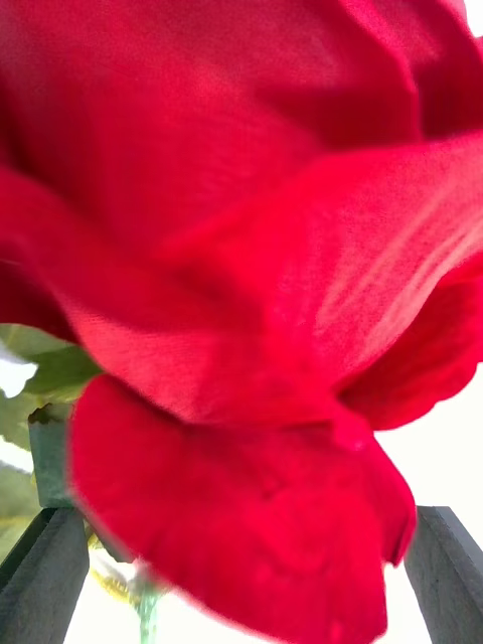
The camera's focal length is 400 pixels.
[request] Estimate the camera's range to the spot at [115, 615]. Answer in a sentence.
[reply] The spot at [115, 615] appears at a camera distance of 11.9 cm.
[request] Guess how far the spot at [19, 411] is from the lens. Answer in a sentence.
[reply] In this image, the depth of the spot at [19, 411] is roughly 10.0 cm.
[request] Depth estimate for the spot at [461, 465], please. Answer in a sentence.
[reply] Along the camera's viewing axis, the spot at [461, 465] is 10.7 cm out.
[request] how far is the spot at [115, 615] from the spot at [16, 419] in real life
Answer in a sentence.
[reply] The 3D distance between the spot at [16, 419] and the spot at [115, 615] comes to 7.0 cm.
[request] what's the real distance the spot at [146, 626] to the spot at [19, 411]
Answer in a sentence.
[reply] Going straight from the spot at [146, 626] to the spot at [19, 411] covers 7.9 cm.
[request] Compute the depth of the spot at [16, 419] in camera coordinates. Answer in a sentence.
[reply] The distance from the camera to the spot at [16, 419] is 10.1 cm.
[request] Camera distance of the spot at [146, 626]? Answer in a sentence.
[reply] The distance between the lens and the spot at [146, 626] is 12.0 cm.
